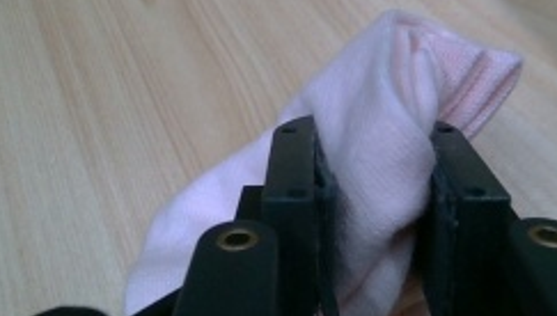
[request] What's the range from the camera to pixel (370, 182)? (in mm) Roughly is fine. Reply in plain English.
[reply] 81 mm from the camera.
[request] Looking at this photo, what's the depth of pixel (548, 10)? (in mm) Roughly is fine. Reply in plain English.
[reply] 159 mm or so.
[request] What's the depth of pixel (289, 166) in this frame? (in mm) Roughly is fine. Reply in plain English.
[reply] 81 mm, roughly.
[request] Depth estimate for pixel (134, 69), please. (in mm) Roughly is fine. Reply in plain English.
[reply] 180 mm, roughly.
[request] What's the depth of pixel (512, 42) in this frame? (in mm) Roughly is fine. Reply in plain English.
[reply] Somewhere near 156 mm.
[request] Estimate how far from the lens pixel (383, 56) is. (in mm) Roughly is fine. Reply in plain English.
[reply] 90 mm.
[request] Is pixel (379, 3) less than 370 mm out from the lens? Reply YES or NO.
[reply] YES
